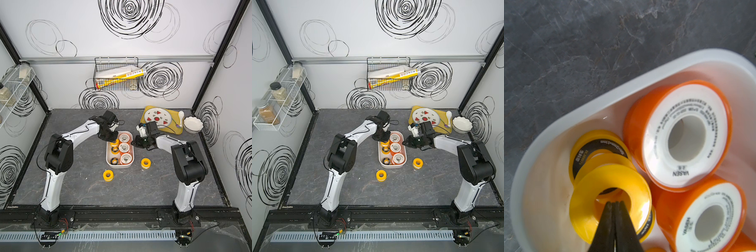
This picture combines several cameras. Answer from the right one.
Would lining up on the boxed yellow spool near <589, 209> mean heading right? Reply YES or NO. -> NO
